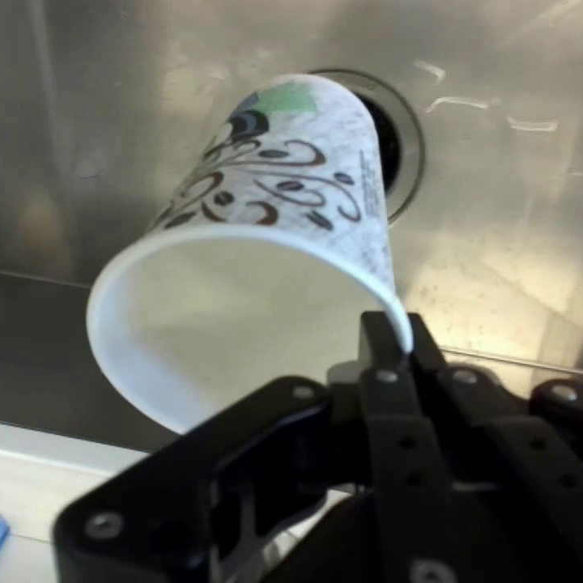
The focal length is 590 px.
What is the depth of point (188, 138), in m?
0.405
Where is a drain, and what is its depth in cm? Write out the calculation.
Position in the image: (393, 118)
Edges: (352, 71), (414, 192)
Span in pixels = √((414 − 352)² + (192 − 71)²) = 136 px
Actual span ≈ 8.8 cm
Depth = focal length × actual span / span in pixels = 590 × 8.8 / 136 = 38.2 cm
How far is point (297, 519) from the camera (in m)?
0.119
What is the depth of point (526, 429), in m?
0.102
